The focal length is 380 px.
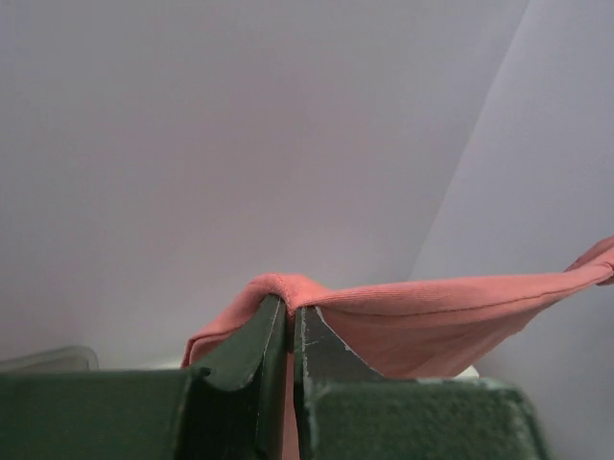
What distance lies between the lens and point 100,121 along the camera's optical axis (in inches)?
19.97

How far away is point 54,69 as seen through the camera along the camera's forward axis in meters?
0.45

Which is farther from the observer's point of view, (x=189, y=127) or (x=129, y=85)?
(x=189, y=127)

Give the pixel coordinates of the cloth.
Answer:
[422,316]

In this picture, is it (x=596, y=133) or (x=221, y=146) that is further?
(x=596, y=133)

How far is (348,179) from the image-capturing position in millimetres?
810

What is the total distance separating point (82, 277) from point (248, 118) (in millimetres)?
382

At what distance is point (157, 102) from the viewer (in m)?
0.53

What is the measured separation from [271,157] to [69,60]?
1.075ft

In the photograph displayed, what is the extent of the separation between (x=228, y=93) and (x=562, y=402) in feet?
3.06

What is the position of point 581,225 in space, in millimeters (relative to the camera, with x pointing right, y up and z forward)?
(552, 15, 760)

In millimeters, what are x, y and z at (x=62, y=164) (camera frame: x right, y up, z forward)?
(-347, 95, 512)

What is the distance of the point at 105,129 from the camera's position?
51.7cm

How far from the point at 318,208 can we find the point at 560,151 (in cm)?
52.4

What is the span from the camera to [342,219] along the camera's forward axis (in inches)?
34.29

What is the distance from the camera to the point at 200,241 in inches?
27.46

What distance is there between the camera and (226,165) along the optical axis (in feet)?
2.11

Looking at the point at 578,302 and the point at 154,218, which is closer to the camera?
the point at 154,218
